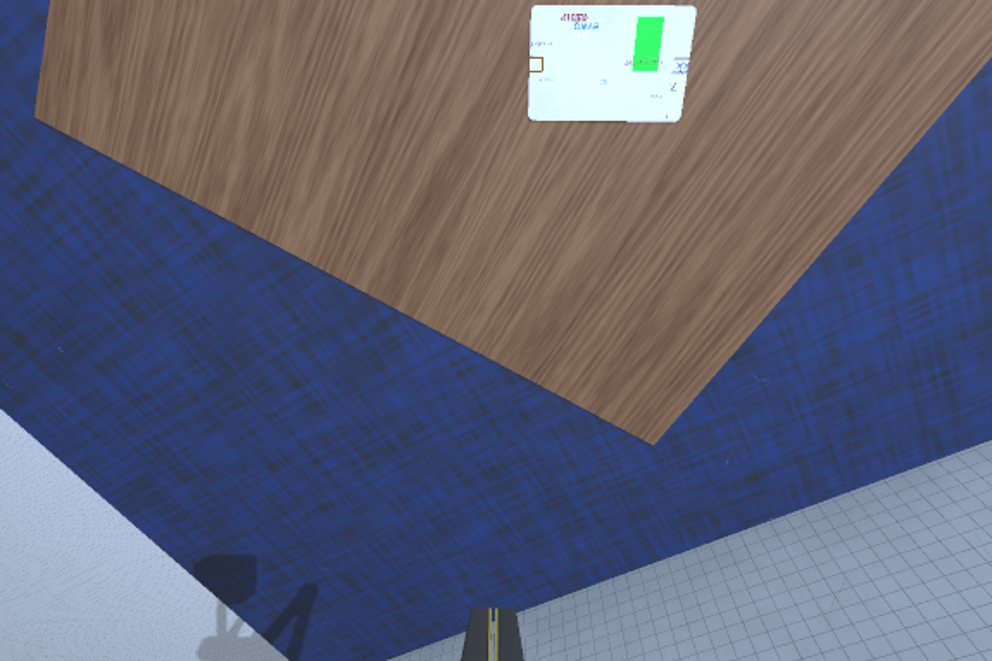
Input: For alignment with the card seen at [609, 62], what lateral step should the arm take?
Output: Right: 0.060 meters
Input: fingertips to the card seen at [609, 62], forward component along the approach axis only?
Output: 0.273 meters
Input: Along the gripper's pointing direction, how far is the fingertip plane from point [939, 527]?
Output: 0.217 meters
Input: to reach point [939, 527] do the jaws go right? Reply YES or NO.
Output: YES
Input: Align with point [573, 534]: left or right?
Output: Right
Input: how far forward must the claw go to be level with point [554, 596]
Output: 0.256 meters
